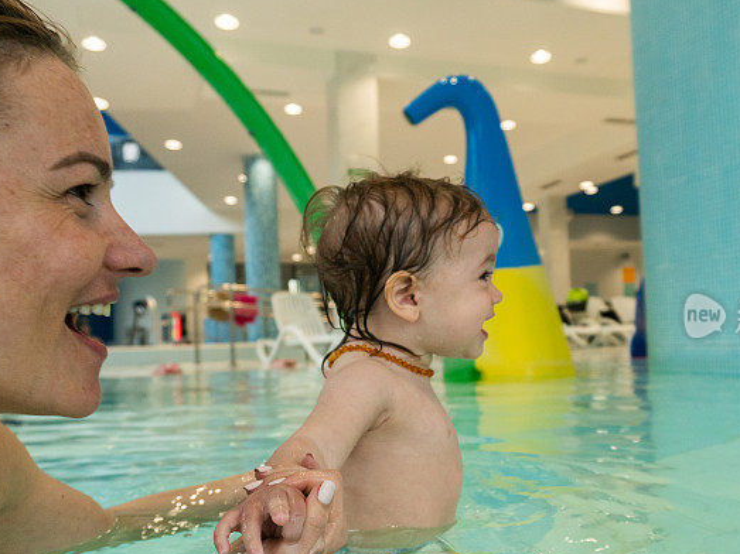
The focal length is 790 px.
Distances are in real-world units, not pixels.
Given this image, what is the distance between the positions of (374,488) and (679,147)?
465 cm

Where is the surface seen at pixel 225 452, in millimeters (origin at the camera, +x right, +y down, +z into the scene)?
(-500, 615, 2763)

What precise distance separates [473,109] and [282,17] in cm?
477

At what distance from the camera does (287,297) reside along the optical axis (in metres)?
9.14

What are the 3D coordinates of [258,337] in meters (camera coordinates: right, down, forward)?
(-2.35, 1.29, 16.91)

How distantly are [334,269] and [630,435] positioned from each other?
151 centimetres

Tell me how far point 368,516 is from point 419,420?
20cm

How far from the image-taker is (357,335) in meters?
1.63

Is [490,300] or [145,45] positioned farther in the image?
[145,45]

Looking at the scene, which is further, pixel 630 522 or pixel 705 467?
pixel 705 467

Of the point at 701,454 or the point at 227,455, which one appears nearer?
the point at 701,454

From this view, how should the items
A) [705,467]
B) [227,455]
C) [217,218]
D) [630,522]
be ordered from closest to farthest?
[630,522]
[705,467]
[227,455]
[217,218]

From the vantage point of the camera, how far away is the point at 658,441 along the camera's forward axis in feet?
8.07

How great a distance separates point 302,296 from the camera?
947 cm

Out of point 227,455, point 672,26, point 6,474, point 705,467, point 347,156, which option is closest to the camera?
point 6,474

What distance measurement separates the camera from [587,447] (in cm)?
242

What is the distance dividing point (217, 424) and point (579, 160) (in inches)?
566

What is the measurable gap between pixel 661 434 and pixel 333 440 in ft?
5.69

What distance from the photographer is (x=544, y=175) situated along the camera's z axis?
18391 millimetres

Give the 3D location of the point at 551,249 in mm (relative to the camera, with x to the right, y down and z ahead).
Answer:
(4924, -747, 21132)

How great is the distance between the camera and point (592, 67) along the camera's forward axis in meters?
11.2

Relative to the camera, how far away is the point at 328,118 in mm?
10335

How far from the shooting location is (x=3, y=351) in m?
0.81
